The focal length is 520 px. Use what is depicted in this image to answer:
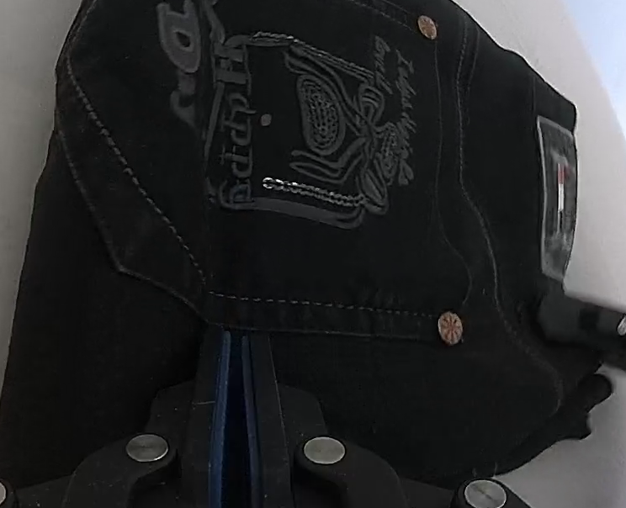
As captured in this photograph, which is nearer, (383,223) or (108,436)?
(108,436)

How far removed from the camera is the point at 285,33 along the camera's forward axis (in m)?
0.152

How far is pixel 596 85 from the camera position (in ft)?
1.637

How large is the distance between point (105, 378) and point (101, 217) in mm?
33

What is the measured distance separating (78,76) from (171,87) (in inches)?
0.89

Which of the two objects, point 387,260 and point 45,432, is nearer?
point 45,432

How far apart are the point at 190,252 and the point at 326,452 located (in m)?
0.055

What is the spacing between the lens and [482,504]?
2.63 inches

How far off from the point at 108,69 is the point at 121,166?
24 mm

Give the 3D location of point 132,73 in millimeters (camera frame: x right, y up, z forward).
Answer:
(-41, 41, 109)

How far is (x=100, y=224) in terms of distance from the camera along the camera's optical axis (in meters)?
0.100

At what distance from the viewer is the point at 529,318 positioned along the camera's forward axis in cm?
21.6

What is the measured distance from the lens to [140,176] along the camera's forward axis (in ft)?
0.348

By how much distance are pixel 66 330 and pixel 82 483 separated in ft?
0.133

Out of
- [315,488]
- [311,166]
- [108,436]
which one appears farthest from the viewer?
[311,166]

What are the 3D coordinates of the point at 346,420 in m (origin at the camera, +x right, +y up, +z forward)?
(0.010, -0.044, 0.135)

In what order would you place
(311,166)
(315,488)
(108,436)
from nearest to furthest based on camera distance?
(315,488) < (108,436) < (311,166)

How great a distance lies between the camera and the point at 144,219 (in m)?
0.105

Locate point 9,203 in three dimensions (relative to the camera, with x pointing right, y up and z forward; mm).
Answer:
(-71, 11, 107)

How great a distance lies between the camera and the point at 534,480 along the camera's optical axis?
0.701 feet

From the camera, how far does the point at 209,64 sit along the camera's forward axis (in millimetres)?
128

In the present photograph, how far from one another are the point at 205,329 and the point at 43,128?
0.068 meters
